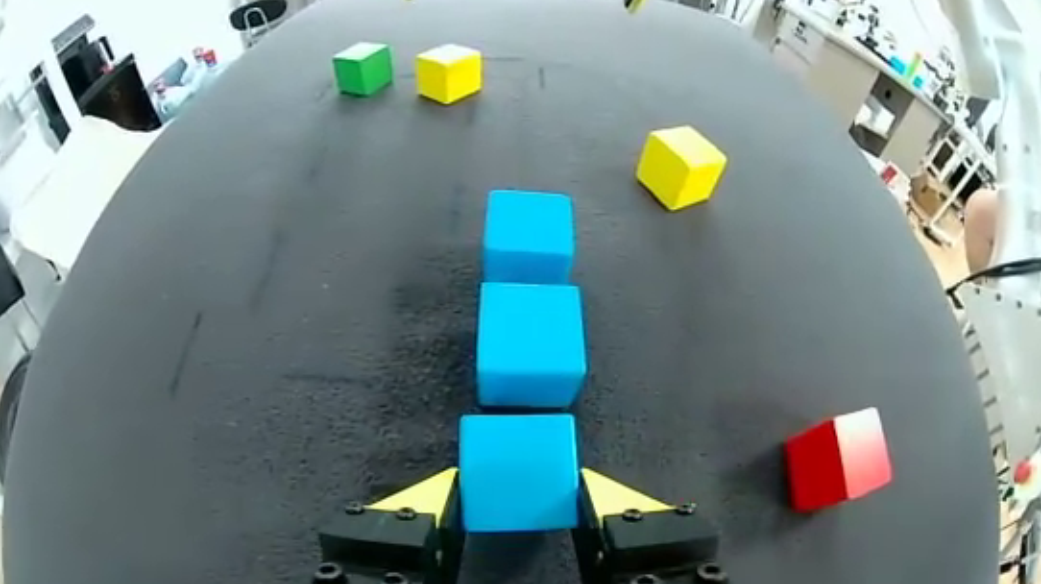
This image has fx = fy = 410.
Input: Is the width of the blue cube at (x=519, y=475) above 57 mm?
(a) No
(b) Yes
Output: a
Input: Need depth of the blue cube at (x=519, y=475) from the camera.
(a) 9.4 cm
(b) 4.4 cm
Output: a
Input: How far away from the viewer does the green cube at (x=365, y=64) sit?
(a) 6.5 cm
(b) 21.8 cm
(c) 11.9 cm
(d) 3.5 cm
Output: b
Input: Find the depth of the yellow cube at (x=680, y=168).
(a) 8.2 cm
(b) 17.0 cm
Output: b
